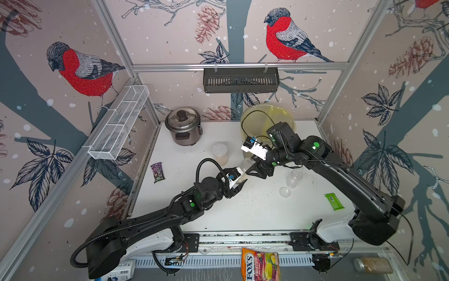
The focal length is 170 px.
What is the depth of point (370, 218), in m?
0.415
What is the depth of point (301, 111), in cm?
122.9
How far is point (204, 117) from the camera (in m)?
1.269
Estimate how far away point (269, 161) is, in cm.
56.7
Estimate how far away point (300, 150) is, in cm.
45.3
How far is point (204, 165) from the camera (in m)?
0.543
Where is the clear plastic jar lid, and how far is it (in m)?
(284, 191), 0.908 m
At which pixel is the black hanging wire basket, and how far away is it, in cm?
(230, 80), 108.0 cm
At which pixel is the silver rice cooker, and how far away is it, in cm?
(183, 123), 98.7 cm
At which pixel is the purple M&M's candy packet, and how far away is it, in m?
(158, 175), 0.947 m
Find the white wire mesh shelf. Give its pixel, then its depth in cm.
(136, 94), 94.7 cm
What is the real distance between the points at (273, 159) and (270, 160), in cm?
1.2
